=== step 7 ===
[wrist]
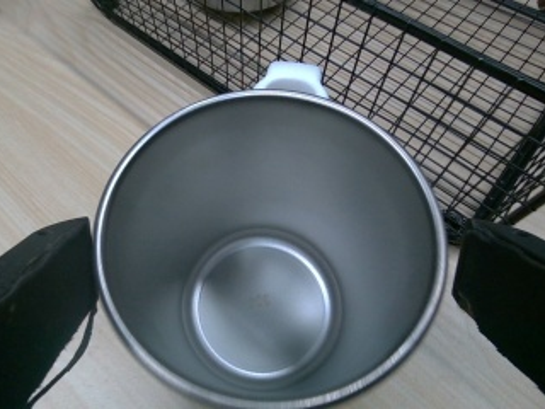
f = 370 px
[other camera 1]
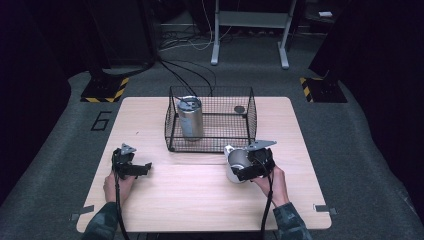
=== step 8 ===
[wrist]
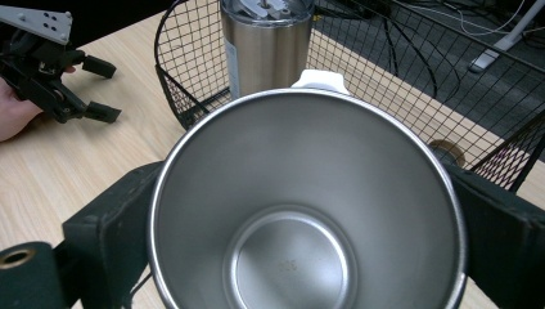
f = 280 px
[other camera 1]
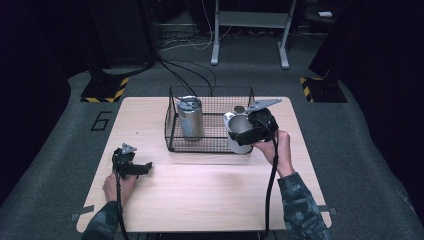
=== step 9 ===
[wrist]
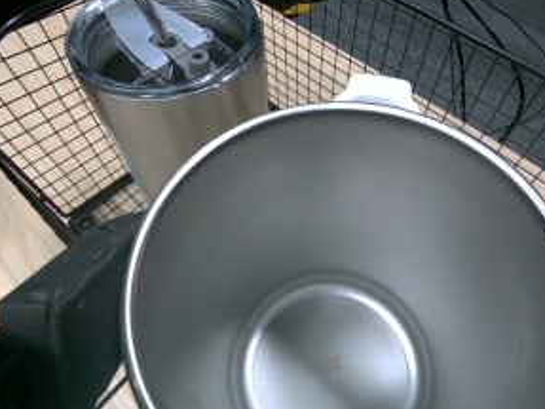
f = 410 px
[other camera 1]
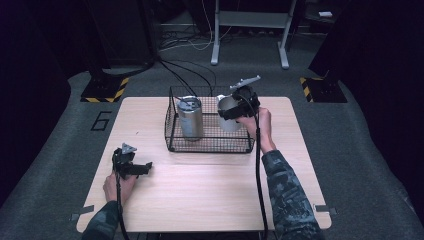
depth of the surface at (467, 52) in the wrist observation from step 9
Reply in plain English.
1415 mm from the camera.
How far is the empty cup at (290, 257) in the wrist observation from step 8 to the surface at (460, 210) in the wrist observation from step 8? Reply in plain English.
Somewhere around 58 mm.
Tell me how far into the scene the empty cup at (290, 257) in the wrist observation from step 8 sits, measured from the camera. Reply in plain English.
103 mm or so.
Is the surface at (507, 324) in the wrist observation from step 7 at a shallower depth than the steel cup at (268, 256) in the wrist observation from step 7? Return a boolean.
true
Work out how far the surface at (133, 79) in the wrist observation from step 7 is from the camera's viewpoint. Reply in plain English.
I'd say 250 mm.
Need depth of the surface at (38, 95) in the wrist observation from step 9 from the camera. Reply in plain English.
420 mm or so.
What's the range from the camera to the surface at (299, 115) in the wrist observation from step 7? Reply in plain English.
101 mm.
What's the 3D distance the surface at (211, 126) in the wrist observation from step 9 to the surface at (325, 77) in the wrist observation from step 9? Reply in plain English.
Approximately 263 mm.
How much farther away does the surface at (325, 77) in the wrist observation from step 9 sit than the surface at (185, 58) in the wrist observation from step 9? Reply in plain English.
Estimated 229 mm.
